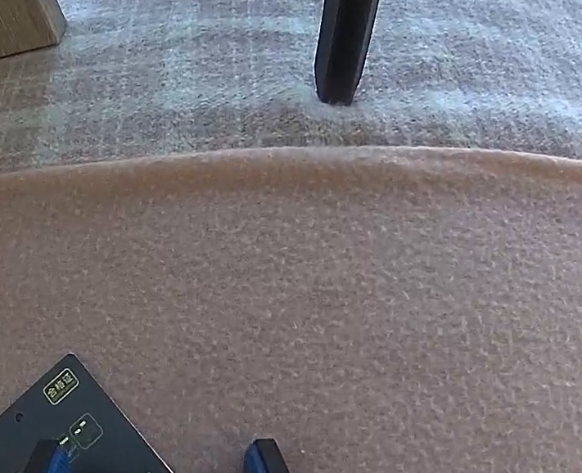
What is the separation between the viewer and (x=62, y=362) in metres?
0.128

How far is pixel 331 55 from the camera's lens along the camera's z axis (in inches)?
6.36

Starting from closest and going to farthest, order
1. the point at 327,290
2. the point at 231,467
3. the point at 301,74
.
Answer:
the point at 231,467, the point at 327,290, the point at 301,74

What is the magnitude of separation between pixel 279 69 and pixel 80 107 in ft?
0.244

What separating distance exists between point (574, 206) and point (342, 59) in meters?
0.090

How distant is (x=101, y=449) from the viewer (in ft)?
0.386

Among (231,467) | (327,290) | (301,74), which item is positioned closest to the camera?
(231,467)

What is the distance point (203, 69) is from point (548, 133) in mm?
127

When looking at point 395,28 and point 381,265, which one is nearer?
point 381,265

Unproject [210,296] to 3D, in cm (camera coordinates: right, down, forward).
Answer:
(-2.2, 1.7, 13.7)

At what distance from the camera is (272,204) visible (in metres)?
0.149

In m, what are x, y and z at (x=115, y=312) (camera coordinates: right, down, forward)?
(-0.050, 0.021, 0.135)

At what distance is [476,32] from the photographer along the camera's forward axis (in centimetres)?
18.9

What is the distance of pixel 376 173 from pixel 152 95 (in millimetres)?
83

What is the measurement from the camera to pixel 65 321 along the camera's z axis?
0.440 feet

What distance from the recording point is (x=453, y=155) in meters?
0.155

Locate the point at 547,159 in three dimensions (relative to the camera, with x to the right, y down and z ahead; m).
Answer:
(0.089, -0.029, 0.156)

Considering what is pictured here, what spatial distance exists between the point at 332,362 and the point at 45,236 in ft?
0.315

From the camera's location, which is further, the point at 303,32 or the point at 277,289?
the point at 303,32

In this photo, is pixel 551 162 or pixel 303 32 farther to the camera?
pixel 303 32

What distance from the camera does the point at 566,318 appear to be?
13.5cm

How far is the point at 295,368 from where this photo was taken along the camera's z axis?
129 mm

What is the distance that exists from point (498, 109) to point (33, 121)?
0.172m
